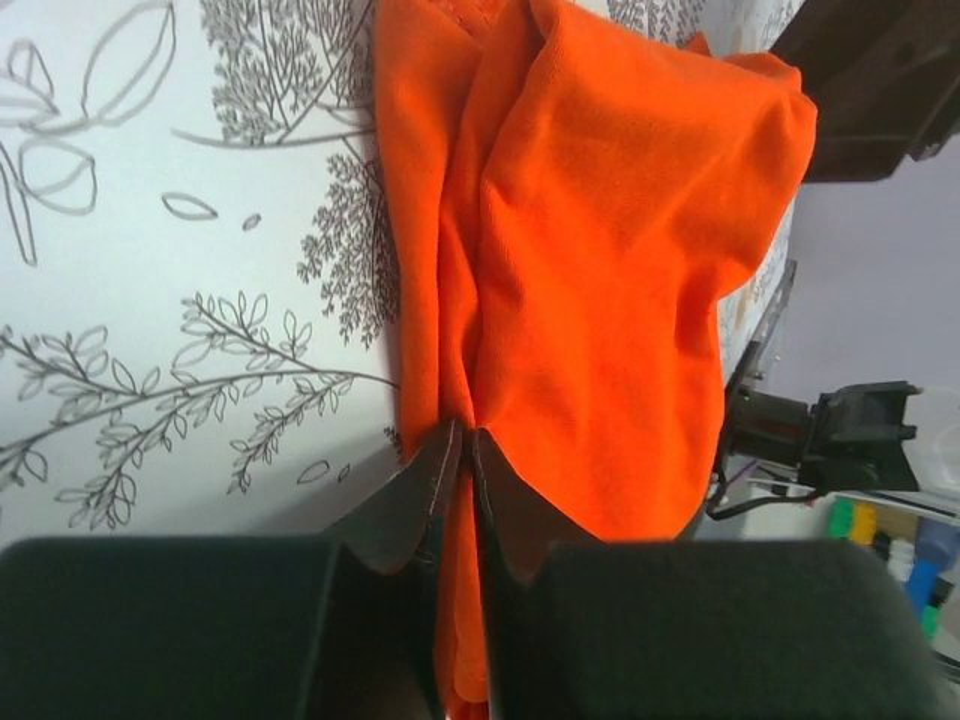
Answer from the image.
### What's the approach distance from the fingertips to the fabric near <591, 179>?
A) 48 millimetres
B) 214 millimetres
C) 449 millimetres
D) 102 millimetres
A)

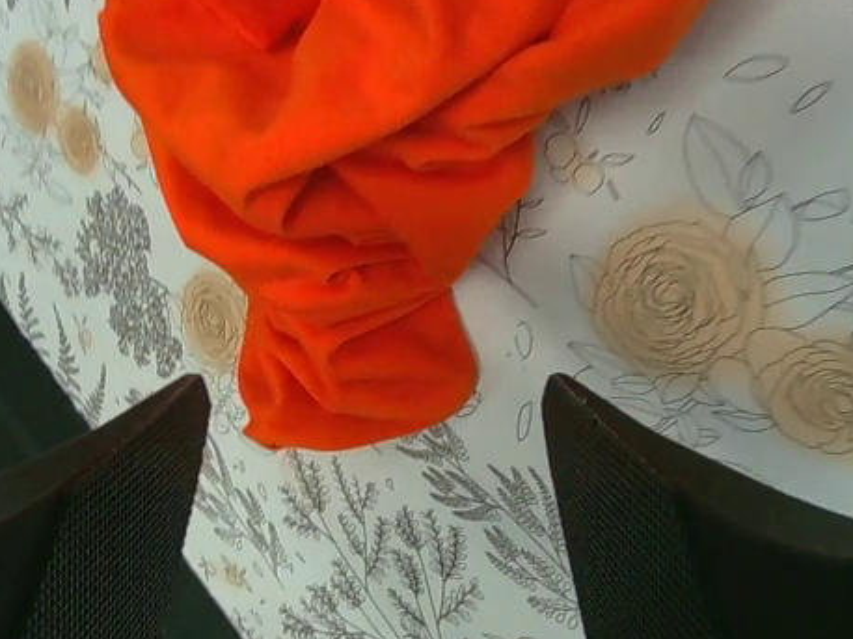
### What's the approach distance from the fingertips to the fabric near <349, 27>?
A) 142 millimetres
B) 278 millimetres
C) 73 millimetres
C)

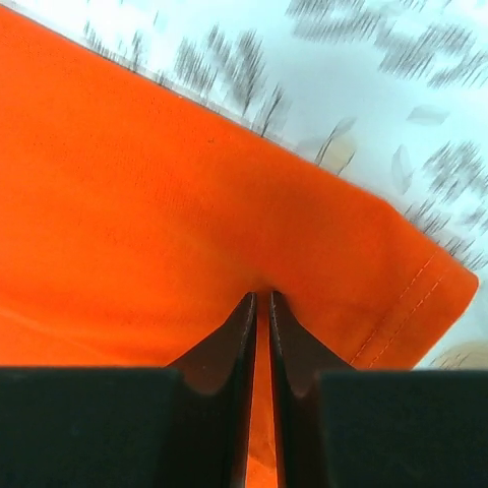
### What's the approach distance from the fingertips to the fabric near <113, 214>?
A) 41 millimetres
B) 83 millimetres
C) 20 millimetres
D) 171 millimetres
C)

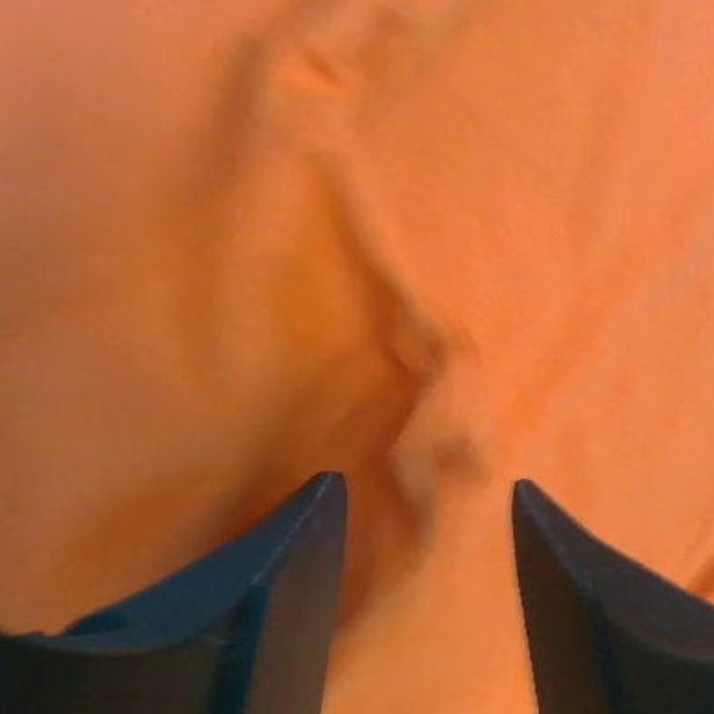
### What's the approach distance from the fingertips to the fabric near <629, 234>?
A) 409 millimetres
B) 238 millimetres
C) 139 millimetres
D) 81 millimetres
D)

